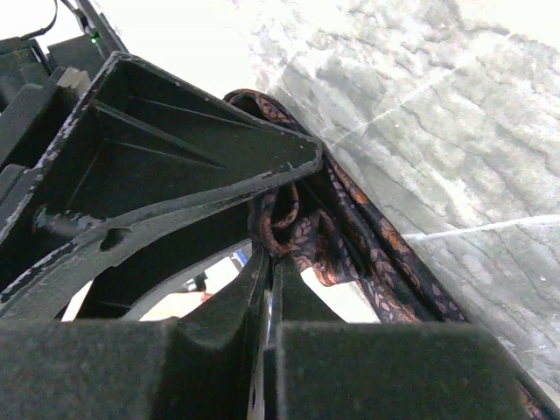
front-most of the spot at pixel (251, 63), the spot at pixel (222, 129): the spot at pixel (222, 129)
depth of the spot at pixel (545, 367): 0.103 m
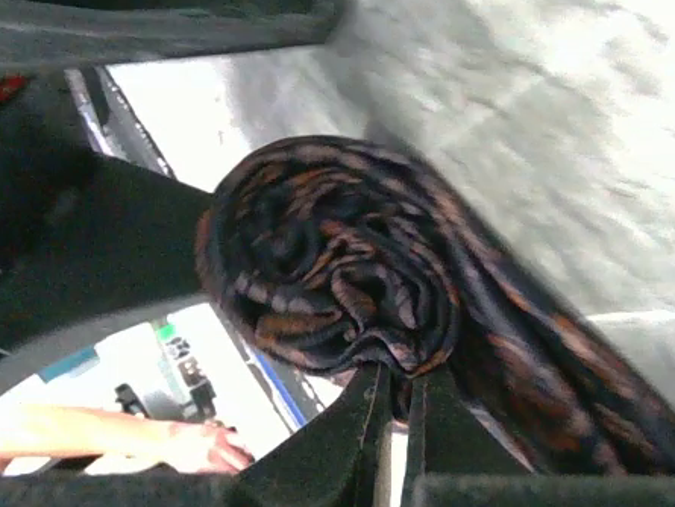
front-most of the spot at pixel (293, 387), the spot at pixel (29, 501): the spot at pixel (29, 501)
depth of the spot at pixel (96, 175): 0.218 m
